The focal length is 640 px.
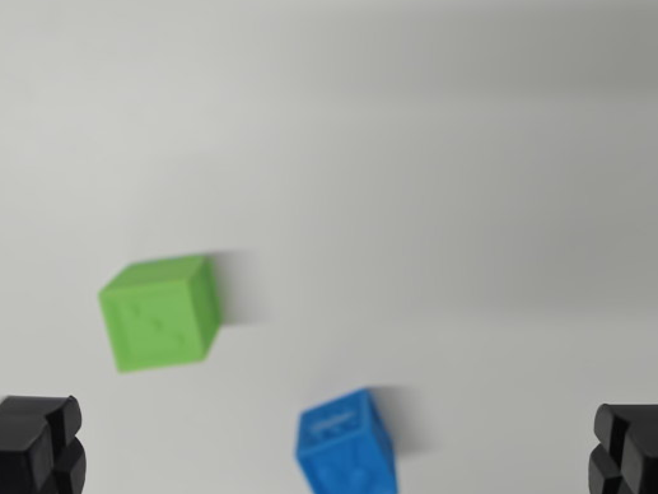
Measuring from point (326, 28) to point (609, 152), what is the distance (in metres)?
0.195

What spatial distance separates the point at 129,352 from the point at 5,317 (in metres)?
0.112

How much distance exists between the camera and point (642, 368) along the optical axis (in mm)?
451

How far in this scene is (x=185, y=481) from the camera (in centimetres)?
48.7

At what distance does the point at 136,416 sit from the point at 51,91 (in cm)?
23.1

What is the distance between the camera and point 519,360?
45.1cm

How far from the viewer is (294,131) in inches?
16.24

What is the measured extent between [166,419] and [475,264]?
0.248 metres

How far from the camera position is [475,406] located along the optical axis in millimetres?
462

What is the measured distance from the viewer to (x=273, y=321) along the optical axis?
1.472 ft

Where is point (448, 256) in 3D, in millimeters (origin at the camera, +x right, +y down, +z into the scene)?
(81, 6, 432)

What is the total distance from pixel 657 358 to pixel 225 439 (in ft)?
1.028

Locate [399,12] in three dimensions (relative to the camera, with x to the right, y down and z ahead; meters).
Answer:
(0.042, -0.142, 0.390)

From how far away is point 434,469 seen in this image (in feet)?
1.567

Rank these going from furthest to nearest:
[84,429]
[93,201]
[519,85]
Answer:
[84,429] > [93,201] > [519,85]

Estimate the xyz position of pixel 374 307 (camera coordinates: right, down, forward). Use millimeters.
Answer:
(32, 42, 444)

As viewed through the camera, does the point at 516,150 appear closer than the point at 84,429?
Yes

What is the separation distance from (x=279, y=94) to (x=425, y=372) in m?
0.216

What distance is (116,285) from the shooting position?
40.1 centimetres

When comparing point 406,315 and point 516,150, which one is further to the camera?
point 406,315

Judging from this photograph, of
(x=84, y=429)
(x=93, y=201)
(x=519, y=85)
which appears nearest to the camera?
(x=519, y=85)

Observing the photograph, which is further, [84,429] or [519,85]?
[84,429]

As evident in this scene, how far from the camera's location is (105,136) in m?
0.418
